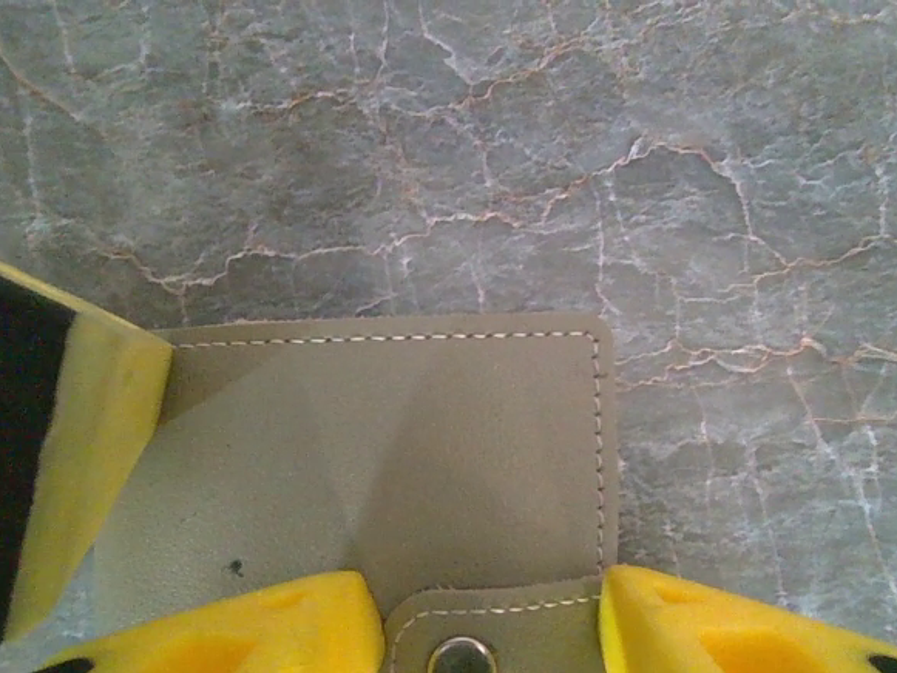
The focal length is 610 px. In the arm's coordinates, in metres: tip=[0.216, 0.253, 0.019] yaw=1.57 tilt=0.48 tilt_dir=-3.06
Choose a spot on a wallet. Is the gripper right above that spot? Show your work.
Wallet: pixel (388, 449)
Spot straight below the gripper: (474, 592)
Offset right in the picture ≈ -0.013 m
Offset up in the picture ≈ 0.022 m
Picture right, in the arm's axes = (cos(yaw), sin(yaw)) = (cos(1.57), sin(1.57)) = (0.001, 1.000)
Picture up, in the arm's axes = (-sin(yaw), cos(yaw)) = (-1.000, 0.001)
Move = offset right × picture right + offset up × picture up = -0.013 × (0.001, 1.000) + 0.022 × (-1.000, 0.001) = (-0.022, -0.013) m
New position = tip + move = (0.216, 0.253) + (-0.022, -0.013) = (0.194, 0.240) m
Distance to move = √((-0.022)² + (-0.013)²) = 0.026 m
Lined up (within 0.02 m)? 0.026 ≥ 0.02, so no
